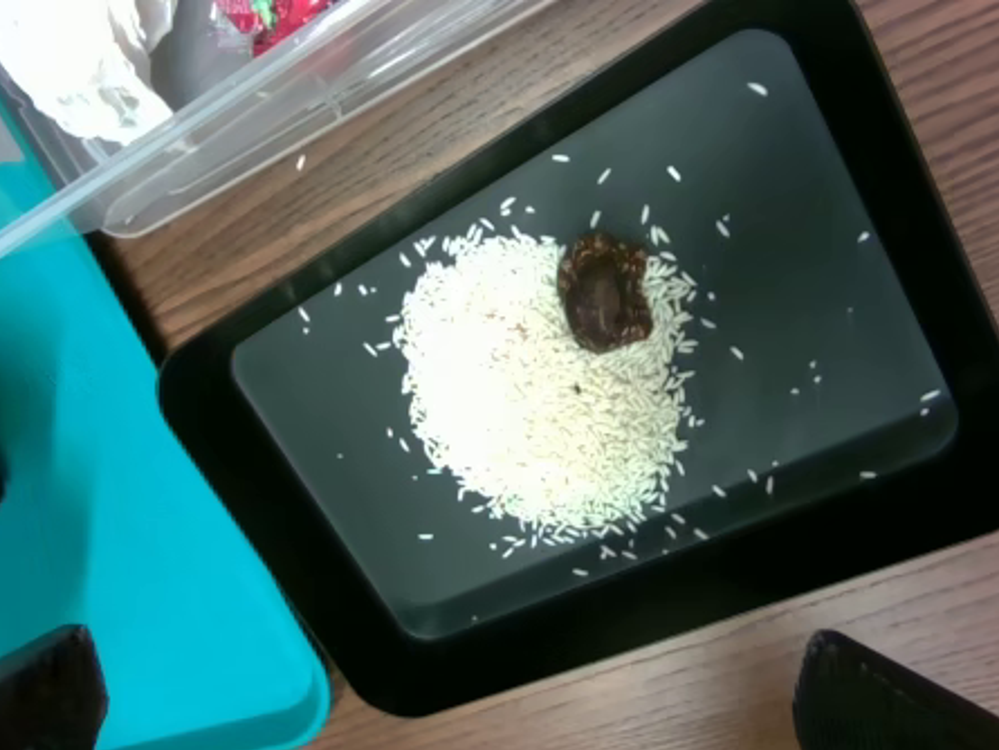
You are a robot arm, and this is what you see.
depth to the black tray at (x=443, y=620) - 34.2 cm
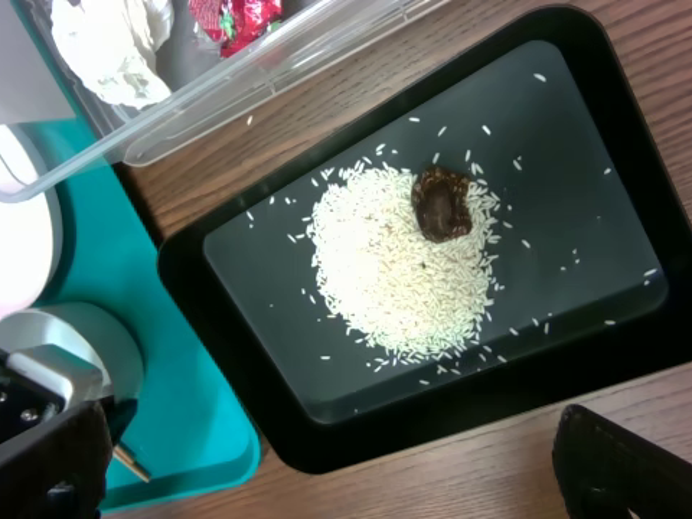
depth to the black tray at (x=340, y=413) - 34.1 cm
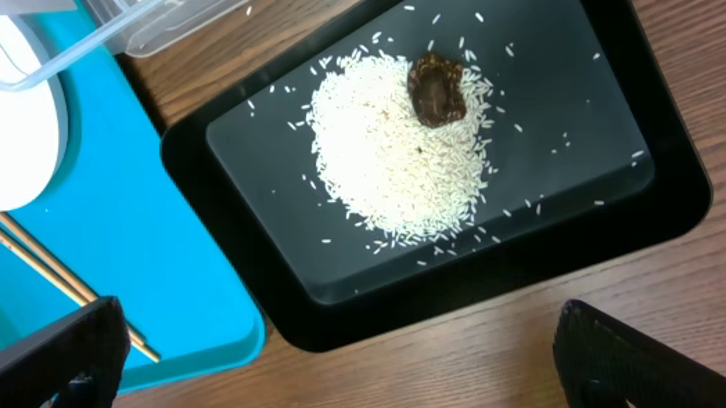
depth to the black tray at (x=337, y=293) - 34.2 cm
